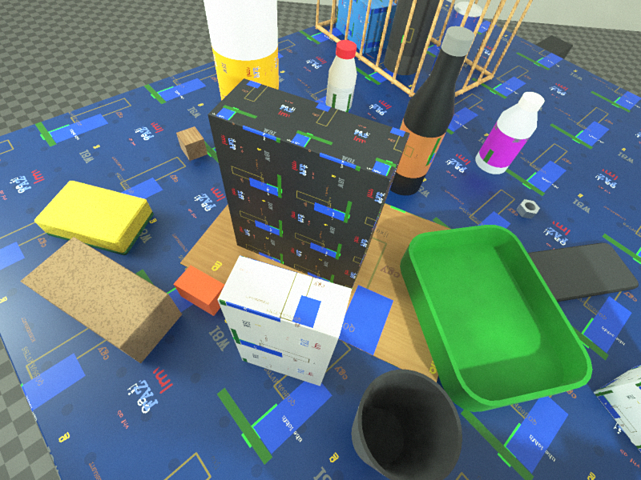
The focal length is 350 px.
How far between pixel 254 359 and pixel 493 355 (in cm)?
27.8

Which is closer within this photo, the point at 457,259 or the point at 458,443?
the point at 458,443

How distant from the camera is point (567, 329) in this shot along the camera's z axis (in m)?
0.400

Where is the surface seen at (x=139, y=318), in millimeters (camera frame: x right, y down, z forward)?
(-182, 79, 351)

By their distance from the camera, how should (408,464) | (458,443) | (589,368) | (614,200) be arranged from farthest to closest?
(614,200), (589,368), (408,464), (458,443)

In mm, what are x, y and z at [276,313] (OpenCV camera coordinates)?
(-31, 52, 249)

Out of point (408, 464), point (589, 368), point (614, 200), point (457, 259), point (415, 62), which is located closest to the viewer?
point (408, 464)

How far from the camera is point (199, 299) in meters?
0.393

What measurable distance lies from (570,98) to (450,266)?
0.553 meters

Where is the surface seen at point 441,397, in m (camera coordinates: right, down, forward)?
(0.100, 0.129, 0.286)

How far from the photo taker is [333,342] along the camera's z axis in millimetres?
253

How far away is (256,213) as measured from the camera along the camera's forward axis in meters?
0.389

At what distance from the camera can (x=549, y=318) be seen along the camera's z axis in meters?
0.425

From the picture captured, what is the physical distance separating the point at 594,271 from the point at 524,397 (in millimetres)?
250

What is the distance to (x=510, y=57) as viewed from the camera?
0.816 meters

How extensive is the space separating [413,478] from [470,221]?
14.73 inches

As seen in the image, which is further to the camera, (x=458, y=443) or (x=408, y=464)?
(x=408, y=464)

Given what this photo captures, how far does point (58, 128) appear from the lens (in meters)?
0.571

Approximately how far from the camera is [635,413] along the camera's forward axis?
36.4 centimetres

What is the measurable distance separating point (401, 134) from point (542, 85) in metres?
0.664

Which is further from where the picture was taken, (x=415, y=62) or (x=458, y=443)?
(x=415, y=62)

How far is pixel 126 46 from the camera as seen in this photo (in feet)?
7.327

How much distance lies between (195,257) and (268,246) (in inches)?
4.01
